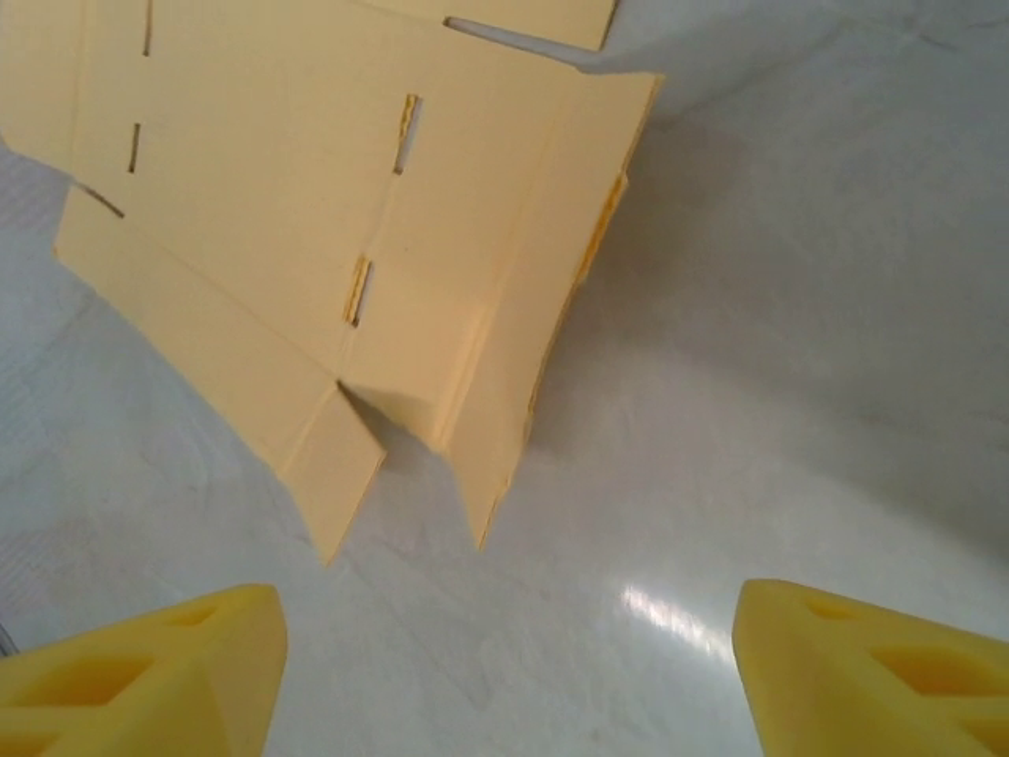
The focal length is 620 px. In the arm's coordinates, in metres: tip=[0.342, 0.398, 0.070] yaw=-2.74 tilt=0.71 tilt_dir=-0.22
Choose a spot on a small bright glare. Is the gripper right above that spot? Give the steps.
Small bright glare: pixel (670, 620)
Spot straight below the gripper: (645, 523)
Error right in the image ≈ 0.006 m
Error up in the image ≈ -0.022 m
Image right, in the arm's axes = (cos(yaw), sin(yaw)) = (cos(-2.74), sin(-2.74)) = (-0.920, -0.391)
Image up, in the arm's axes = (-sin(yaw), cos(yaw)) = (0.391, -0.920)
Move = error right × image right + error up × image up = 0.006 × (-0.920, -0.391) + (-0.022) × (0.391, -0.920) = (-0.014, 0.018) m
New position = tip + move = (0.342, 0.398) + (-0.014, 0.018) = (0.328, 0.416) m
Distance to move = √((-0.014)² + 0.018²) = 0.023 m
Lined up (within 0.02 m)? 0.023 ≥ 0.02, so no
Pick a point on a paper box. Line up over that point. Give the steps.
Paper box: pixel (286, 190)
Spot straight below the gripper: (645, 523)
Error right in the image ≈ -0.119 m
Error up in the image ≈ 0.089 m
Image right, in the arm's axes = (cos(yaw), sin(yaw)) = (cos(-2.74), sin(-2.74)) = (-0.920, -0.391)
Image up, in the arm's axes = (-sin(yaw), cos(yaw)) = (0.391, -0.920)
Move = error right × image right + error up × image up = -0.119 × (-0.920, -0.391) + 0.089 × (0.391, -0.920) = (0.144, -0.035) m
New position = tip + move = (0.342, 0.398) + (0.144, -0.035) = (0.486, 0.363) m
Distance to move = √(0.144² + (-0.035)²) = 0.148 m
Lined up already (within 0.02 m)? 0.148 ≥ 0.02, so no
